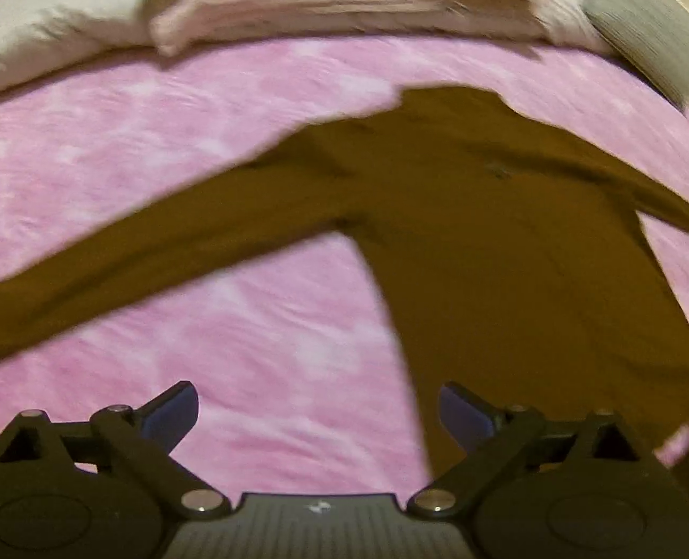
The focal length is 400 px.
> Which is the more faraway one, the surface at (292, 146) or the surface at (46, 426)?
The surface at (292, 146)
> I want to know how far the surface at (358, 177) is from the camera.
About 44.2 cm
> Can you measure the surface at (485, 367) to the surface at (46, 426)?
About 35.3 cm
> Is the surface at (562, 277) nearer to the camera than the surface at (485, 367), or the other way round?
The surface at (485, 367)
